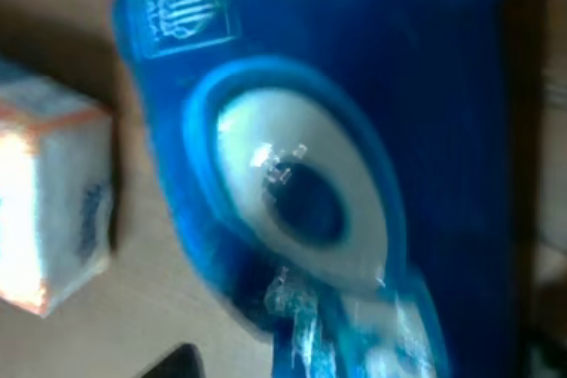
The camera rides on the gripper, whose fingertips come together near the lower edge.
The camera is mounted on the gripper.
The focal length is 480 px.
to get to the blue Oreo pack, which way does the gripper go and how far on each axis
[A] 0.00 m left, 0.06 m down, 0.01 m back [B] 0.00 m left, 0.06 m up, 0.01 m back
[B]
